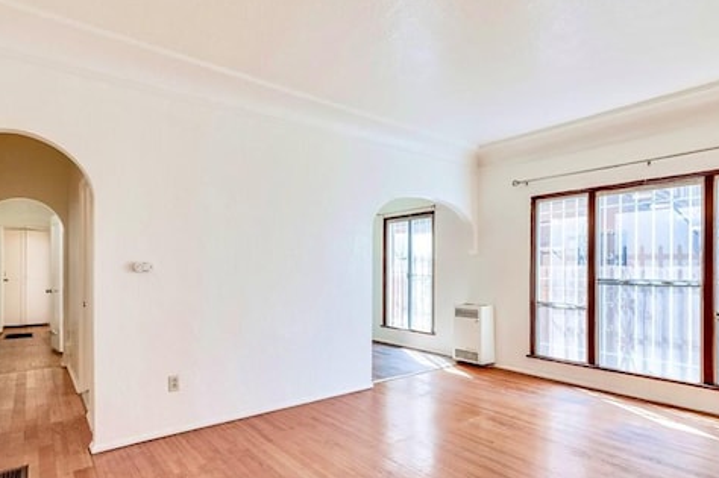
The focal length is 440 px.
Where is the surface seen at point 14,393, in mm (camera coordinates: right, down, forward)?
(-3620, 1642, 4743)

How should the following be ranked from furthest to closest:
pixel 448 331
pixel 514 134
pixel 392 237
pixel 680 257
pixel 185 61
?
pixel 392 237 → pixel 448 331 → pixel 514 134 → pixel 680 257 → pixel 185 61

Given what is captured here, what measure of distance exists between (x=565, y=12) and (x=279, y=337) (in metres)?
3.42

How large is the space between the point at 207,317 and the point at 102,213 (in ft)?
3.71

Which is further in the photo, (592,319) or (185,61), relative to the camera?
(592,319)

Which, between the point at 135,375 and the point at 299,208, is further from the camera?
the point at 299,208

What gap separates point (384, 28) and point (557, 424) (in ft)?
11.3

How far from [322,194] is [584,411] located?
3317mm

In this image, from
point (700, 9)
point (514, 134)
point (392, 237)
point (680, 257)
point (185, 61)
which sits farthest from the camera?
point (392, 237)

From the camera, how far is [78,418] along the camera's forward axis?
13.1 ft

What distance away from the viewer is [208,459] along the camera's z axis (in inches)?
122

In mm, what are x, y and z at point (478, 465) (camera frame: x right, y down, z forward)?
(827, 1566, 2911)

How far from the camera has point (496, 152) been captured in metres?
5.74

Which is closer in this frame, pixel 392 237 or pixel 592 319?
pixel 592 319

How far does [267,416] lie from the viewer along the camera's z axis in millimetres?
3975

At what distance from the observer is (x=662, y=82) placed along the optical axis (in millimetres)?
3688

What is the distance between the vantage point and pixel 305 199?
4462mm

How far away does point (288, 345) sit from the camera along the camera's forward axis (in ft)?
14.1

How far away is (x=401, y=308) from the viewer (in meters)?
7.63

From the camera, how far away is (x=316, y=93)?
4.01m

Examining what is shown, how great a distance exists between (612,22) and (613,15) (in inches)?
2.8

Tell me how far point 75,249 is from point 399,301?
476 centimetres

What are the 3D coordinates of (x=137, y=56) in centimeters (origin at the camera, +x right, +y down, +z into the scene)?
(-158, -129, 335)
